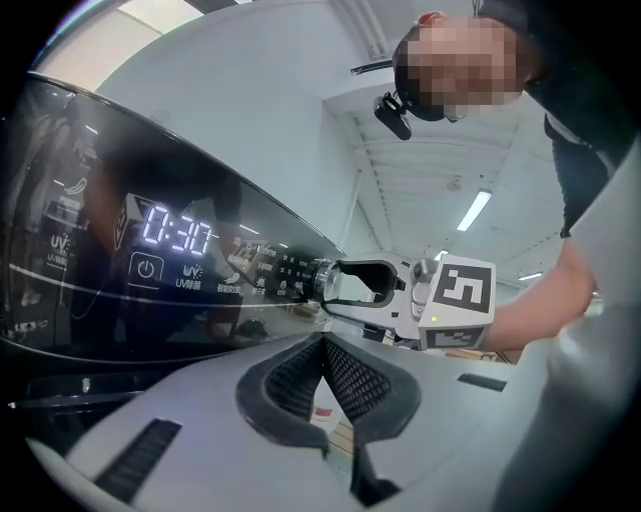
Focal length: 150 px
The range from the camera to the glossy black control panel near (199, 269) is 79 mm.
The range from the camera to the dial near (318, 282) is 188 mm.
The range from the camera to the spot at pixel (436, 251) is 4364 mm.
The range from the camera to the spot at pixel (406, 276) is 176 mm.
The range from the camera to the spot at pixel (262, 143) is 806 mm.
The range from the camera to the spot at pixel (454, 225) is 2747 mm.
